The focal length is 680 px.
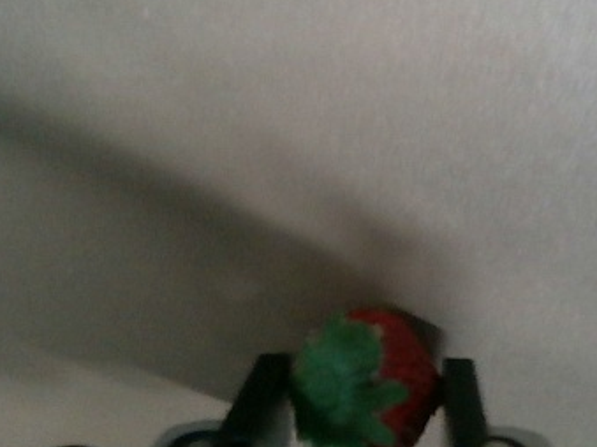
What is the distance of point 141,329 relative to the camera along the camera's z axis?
16.1cm

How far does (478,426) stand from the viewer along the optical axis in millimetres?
128

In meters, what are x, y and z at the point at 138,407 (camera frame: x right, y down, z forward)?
(-0.036, 0.042, 0.170)

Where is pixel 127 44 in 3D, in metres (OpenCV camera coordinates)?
(-0.032, -0.035, 0.136)

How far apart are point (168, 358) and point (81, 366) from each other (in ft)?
0.063

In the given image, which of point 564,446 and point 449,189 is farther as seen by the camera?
point 564,446

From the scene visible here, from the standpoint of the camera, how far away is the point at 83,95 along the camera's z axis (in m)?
0.140

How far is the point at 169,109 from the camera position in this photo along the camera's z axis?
0.460 feet

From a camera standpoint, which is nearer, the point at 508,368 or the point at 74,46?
the point at 74,46

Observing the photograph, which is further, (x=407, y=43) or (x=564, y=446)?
(x=564, y=446)

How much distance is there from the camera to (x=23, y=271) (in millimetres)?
157

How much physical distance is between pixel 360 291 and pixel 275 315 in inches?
0.78

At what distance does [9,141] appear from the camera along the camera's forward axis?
0.476 feet

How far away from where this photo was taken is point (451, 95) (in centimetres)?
13.5

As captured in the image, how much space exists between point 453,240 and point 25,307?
94mm

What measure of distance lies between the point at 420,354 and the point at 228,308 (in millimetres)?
44

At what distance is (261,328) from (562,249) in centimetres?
7.0

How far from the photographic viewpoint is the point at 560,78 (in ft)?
0.431

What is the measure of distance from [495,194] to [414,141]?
0.071 feet

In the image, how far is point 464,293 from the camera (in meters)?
0.153

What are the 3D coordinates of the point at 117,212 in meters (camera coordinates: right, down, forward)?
(-0.037, -0.003, 0.150)
